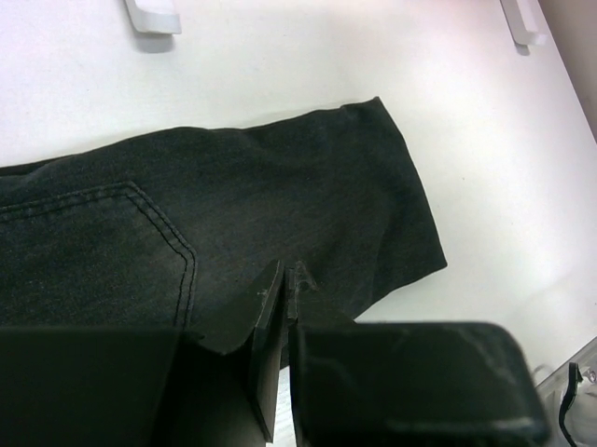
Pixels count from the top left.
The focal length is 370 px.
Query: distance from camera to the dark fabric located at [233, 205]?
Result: Around 24.6 cm.
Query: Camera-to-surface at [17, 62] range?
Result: Around 24.0 cm.
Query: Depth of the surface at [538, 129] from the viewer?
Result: Around 48.8 cm.
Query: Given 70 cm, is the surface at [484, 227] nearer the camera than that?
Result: Yes.
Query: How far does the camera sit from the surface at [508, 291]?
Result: Around 39.5 cm.
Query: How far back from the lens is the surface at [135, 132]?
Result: Around 26.3 cm.
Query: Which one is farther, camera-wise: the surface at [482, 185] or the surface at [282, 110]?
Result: The surface at [482, 185].
